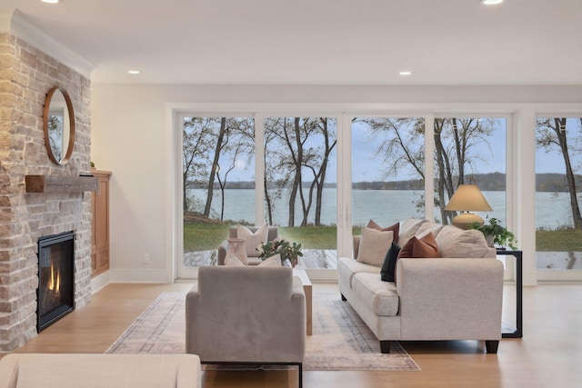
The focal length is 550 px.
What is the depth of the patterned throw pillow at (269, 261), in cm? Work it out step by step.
Edges: (257, 265), (281, 263)
Physical size: about 17.1 cm
Apparent size = sqrt((281 - 257)^2 + (265 - 263)^2) = 24 px
Distance from the camera = focal length * physical size / apparent size = 550 * 17.1 / 24 = 391.9 cm
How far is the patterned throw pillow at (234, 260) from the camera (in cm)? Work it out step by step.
Edges: (224, 263), (245, 264)
Physical size: about 14.5 cm
Apparent size = sqrt((245 - 224)^2 + (264 - 263)^2) = 21 px
Distance from the camera = focal length * physical size / apparent size = 550 * 14.5 / 21 = 379.8 cm
